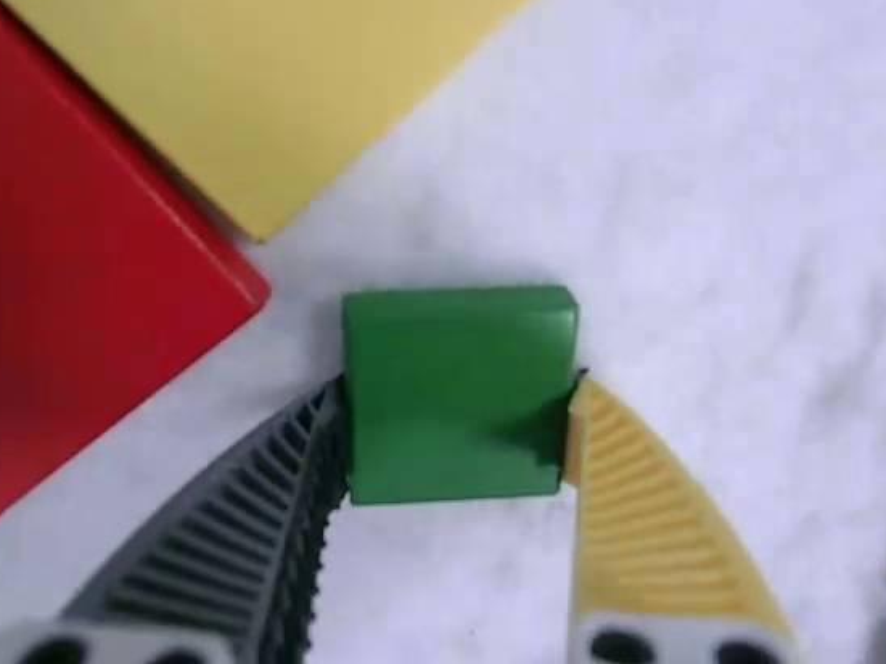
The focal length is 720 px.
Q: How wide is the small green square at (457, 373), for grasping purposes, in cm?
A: 3.4 centimeters
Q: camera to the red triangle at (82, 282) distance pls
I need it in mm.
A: 108 millimeters
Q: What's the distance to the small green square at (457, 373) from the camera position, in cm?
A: 11.1 centimeters
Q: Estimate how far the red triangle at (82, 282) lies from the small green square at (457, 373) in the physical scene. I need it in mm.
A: 58 millimeters
